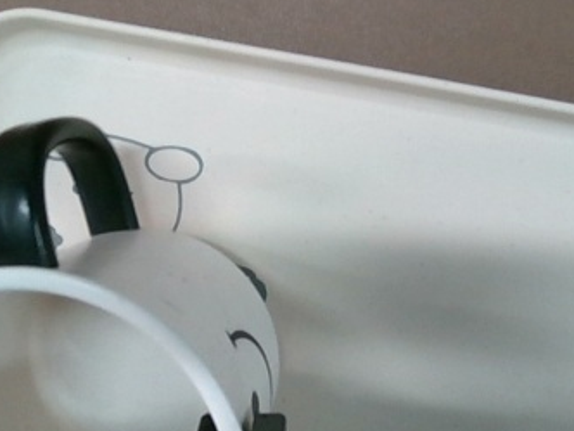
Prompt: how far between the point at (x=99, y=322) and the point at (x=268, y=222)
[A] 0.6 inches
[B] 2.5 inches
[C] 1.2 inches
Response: [B] 2.5 inches

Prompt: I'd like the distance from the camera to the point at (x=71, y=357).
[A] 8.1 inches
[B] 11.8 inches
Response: [A] 8.1 inches

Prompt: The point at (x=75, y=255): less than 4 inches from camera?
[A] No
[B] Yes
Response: [A] No

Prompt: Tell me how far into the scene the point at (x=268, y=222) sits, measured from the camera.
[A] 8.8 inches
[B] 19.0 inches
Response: [A] 8.8 inches

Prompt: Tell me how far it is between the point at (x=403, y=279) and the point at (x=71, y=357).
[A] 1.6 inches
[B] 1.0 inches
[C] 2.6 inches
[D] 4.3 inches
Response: [D] 4.3 inches

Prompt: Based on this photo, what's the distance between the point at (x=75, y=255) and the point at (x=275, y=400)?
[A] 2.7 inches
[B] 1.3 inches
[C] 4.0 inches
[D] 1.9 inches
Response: [C] 4.0 inches

